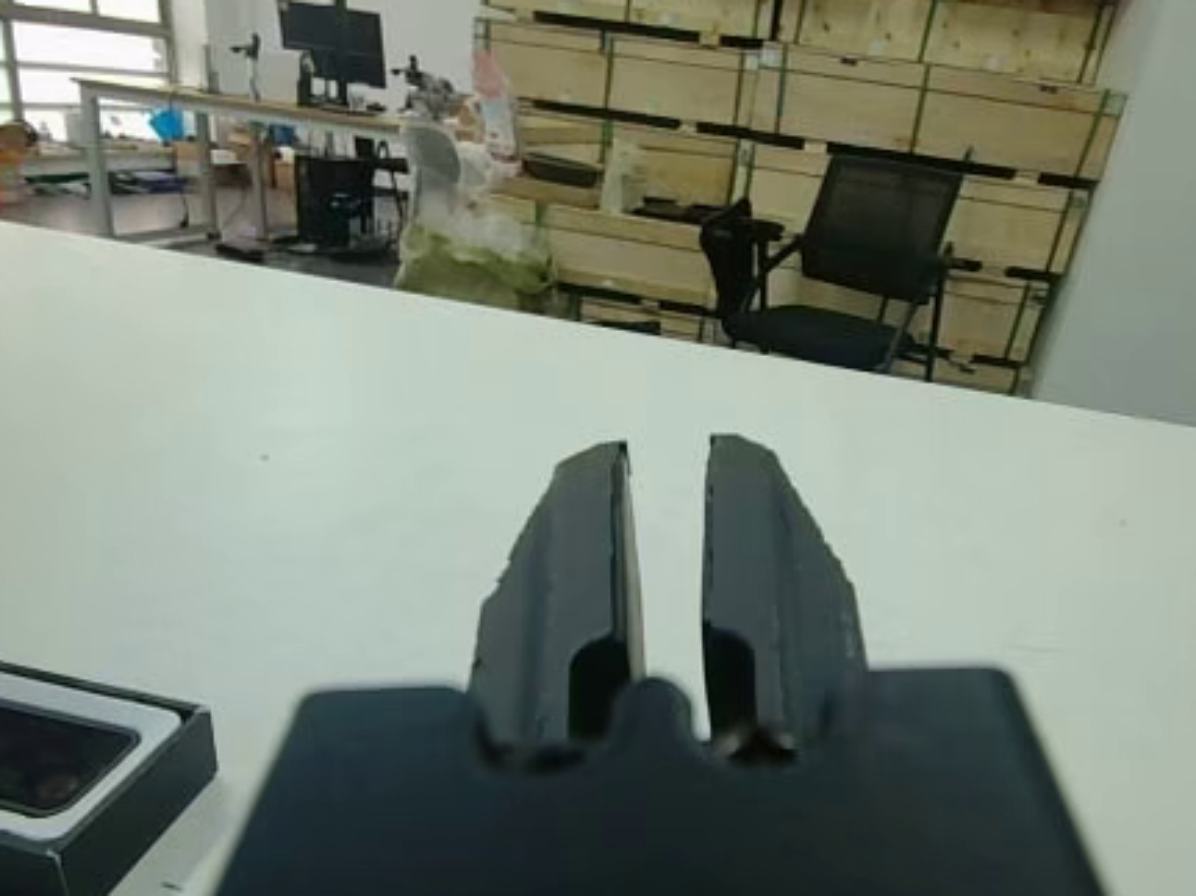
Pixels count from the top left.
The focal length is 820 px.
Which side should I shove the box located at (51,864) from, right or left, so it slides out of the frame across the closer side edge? right
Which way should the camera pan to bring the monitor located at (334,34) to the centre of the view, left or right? left
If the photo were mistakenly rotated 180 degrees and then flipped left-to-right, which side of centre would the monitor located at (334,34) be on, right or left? left
